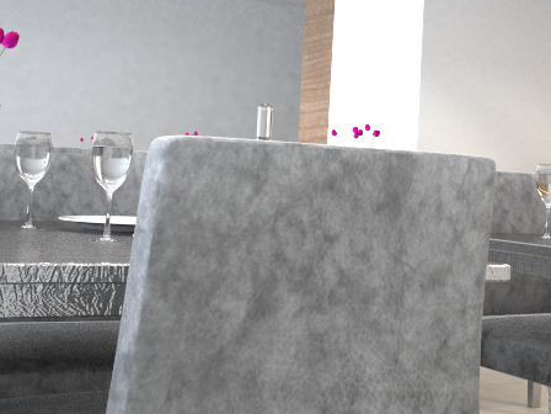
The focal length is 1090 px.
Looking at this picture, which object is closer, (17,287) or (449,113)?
(17,287)

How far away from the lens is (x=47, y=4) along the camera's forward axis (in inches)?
411

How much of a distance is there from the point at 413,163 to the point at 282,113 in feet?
34.2

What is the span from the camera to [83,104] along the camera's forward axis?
34.8 ft

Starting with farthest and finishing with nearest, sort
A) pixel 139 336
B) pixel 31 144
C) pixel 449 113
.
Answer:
pixel 449 113
pixel 31 144
pixel 139 336

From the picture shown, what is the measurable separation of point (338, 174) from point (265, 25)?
34.3ft

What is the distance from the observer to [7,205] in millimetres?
1986

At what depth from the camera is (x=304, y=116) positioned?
8452 mm

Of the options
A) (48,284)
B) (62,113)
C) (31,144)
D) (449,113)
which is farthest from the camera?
(62,113)

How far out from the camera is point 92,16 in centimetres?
1060

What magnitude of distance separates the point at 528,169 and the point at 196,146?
653 cm

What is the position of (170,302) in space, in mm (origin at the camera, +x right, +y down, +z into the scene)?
(-89, 81, 967)

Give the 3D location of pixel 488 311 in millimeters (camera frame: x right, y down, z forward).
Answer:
(455, 223, 2312)

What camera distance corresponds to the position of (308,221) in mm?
1016

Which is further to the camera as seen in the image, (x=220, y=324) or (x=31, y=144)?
(x=31, y=144)

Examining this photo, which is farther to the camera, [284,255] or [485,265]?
[485,265]

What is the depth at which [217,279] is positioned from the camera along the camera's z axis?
3.23ft

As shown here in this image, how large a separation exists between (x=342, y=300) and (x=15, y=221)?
0.91m

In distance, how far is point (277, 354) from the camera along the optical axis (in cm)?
103

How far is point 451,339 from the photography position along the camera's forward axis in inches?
44.2

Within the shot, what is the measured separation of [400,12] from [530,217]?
493cm

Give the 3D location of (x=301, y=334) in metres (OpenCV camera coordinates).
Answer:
(0.03, 0.12, 1.03)

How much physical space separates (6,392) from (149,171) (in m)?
0.73
